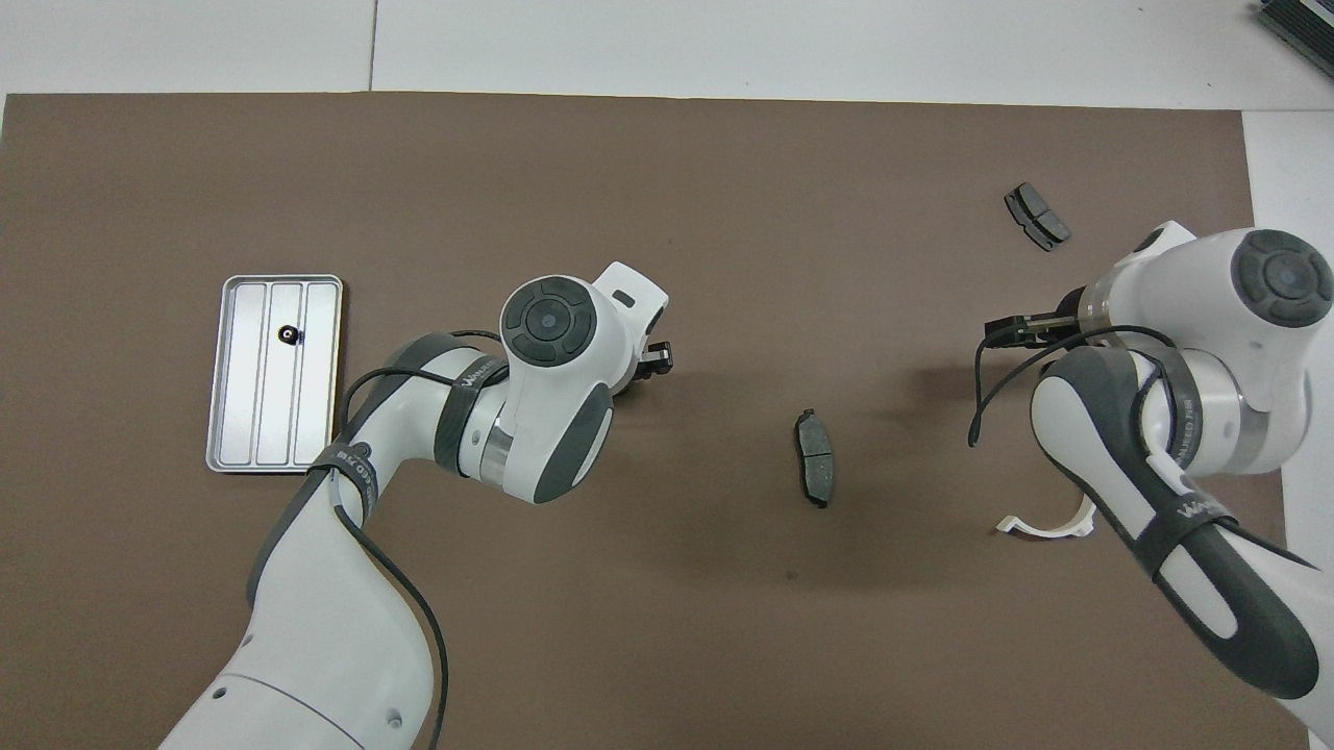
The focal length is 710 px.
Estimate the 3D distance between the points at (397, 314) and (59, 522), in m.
0.463
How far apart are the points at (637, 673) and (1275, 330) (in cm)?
67.9
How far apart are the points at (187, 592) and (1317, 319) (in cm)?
108.6
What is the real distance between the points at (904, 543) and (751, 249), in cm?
40.4
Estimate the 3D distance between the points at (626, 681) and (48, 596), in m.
0.677
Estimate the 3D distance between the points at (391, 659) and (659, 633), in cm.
49.4
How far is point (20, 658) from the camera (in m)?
0.818
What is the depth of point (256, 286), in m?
0.891
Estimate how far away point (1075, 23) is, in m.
0.961
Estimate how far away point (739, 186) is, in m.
0.918
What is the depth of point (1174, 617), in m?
0.848
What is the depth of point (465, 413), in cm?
54.7
